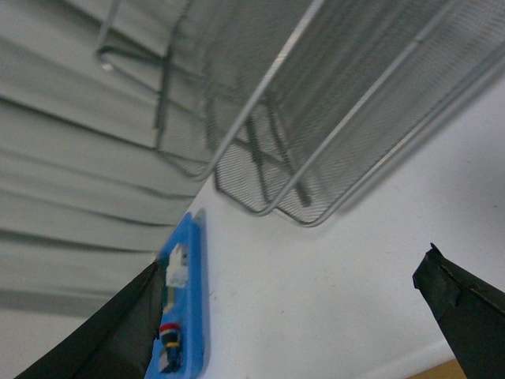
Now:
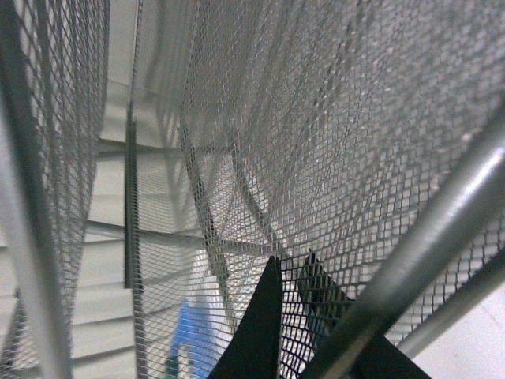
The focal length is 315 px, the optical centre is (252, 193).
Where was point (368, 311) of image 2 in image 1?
on the gripper
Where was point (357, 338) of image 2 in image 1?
on the gripper
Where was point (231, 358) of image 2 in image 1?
on the gripper
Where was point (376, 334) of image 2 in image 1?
on the gripper
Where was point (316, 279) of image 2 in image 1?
on the gripper
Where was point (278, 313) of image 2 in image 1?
on the gripper
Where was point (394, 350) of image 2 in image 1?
on the gripper
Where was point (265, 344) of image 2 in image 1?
on the gripper
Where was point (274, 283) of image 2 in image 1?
on the gripper
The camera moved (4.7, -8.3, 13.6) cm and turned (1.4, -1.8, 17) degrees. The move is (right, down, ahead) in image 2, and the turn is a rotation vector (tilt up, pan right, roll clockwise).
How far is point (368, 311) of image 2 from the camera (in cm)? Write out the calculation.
Match in image 1: it moves with the camera, so can't triangulate
Depth ≈ 7.9 cm
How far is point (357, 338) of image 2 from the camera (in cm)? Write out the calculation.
Match in image 1: it moves with the camera, so can't triangulate
Depth ≈ 6.5 cm
